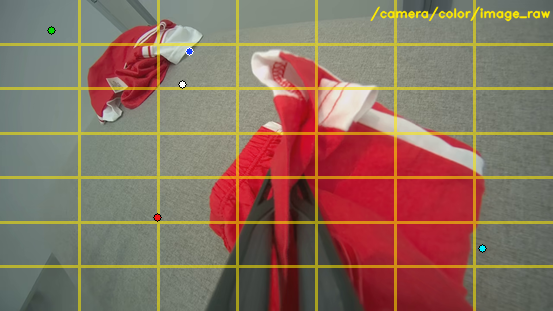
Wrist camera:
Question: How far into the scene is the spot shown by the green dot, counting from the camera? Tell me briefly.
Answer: It's roughly 0.562 meters from the lens.

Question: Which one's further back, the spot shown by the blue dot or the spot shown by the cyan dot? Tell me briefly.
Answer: The spot shown by the blue dot is further away.

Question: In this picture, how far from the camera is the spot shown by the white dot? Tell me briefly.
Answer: The spot shown by the white dot sits about 0.323 meters away.

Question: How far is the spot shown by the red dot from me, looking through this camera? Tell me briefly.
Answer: Depth: 0.237 meters.

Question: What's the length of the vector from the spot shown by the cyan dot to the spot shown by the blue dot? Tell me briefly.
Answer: ~0.446 meters

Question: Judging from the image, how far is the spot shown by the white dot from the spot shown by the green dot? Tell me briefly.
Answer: My estimate is 0.615 meters.

